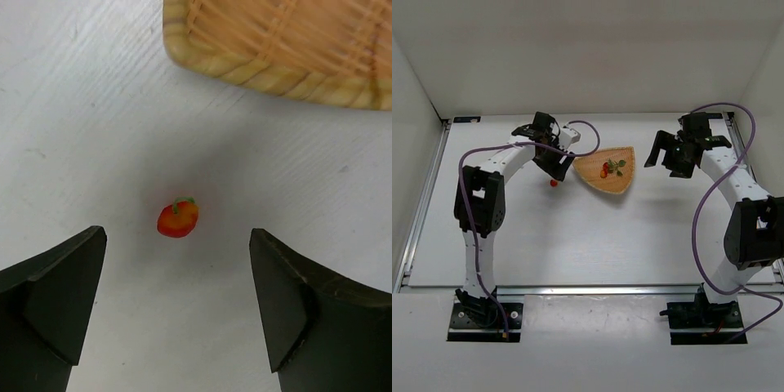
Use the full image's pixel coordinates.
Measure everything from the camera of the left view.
Do you know how far the fingertips are from the untouched cherry at <179, 220>, in centimetres?
=> The gap from the gripper tips to the untouched cherry at <179, 220> is around 3.4 cm.
